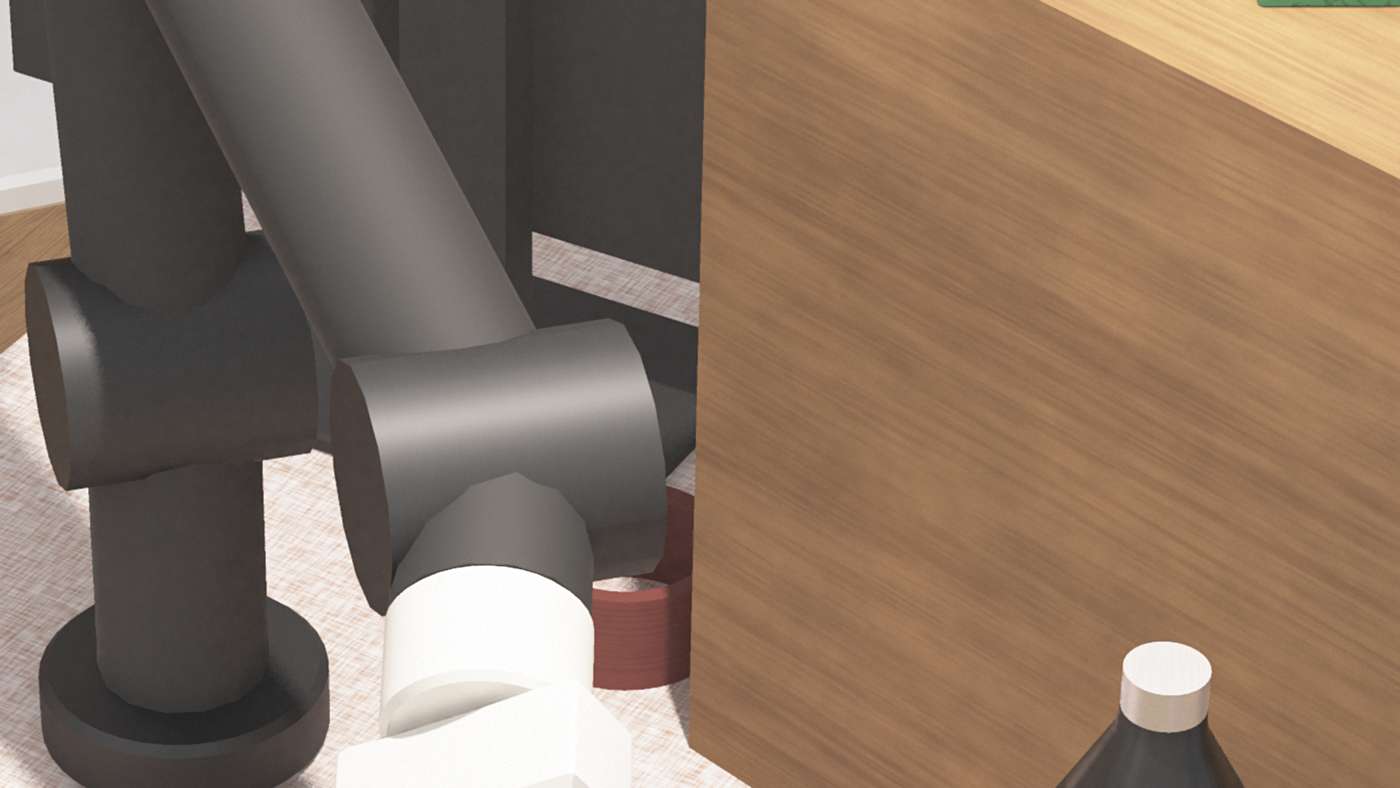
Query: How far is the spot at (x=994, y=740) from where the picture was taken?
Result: About 2.06 meters from the camera.
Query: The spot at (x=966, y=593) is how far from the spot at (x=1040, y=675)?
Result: I get 0.04 meters.
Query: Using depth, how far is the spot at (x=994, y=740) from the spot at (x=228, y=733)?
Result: 0.33 meters
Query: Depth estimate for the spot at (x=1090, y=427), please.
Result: Estimated at 1.95 meters.
